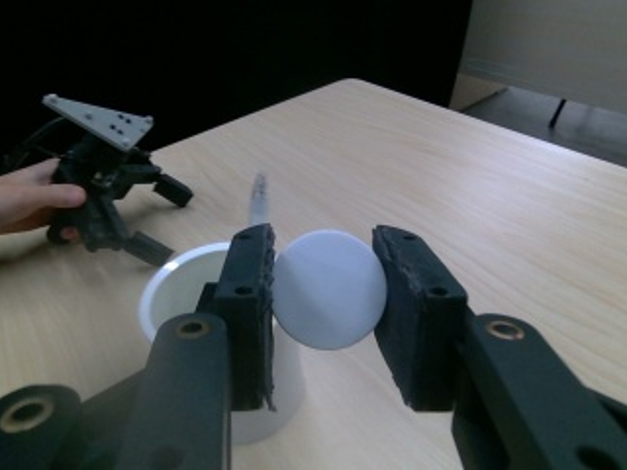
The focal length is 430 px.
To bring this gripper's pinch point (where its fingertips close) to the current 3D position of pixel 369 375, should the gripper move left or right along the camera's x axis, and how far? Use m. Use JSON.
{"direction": "right", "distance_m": 0.036}

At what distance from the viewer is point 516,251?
38.1cm

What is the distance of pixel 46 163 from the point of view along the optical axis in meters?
0.368

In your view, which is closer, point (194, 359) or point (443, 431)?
point (194, 359)

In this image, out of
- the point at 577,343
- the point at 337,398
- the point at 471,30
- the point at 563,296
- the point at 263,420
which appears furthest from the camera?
the point at 471,30

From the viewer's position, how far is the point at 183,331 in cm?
7.0

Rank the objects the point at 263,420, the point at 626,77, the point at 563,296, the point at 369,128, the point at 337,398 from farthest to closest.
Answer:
the point at 626,77 → the point at 369,128 → the point at 563,296 → the point at 337,398 → the point at 263,420

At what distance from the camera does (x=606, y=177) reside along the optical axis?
1.501 ft

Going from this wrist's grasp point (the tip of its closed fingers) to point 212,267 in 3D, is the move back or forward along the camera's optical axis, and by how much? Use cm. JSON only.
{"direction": "forward", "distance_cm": 15.4}

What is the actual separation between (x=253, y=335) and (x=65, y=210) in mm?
376

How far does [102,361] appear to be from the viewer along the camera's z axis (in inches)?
12.57

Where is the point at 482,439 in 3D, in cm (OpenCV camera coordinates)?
(2.7, 3.3, 6.9)

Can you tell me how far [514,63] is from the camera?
1675 millimetres

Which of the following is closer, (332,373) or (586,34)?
(332,373)

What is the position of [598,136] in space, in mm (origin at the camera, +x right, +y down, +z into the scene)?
(1173, -409, 1820)

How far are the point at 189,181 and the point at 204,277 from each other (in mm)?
278

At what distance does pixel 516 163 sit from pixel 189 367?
50.4cm

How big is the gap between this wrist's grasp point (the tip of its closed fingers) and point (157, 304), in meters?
0.161

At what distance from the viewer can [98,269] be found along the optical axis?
15.83 inches

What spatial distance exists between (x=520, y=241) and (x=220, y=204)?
0.301 m

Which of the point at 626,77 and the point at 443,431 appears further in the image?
the point at 626,77

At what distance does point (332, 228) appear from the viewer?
425 millimetres

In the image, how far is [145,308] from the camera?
0.230 m

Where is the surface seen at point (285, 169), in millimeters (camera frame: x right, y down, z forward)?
(-35, -80, 519)

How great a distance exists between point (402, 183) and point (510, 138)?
0.545 ft

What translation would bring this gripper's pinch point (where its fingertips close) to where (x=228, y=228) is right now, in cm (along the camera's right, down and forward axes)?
(-9.1, -1.4, 32.5)

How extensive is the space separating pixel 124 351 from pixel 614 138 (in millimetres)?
2073
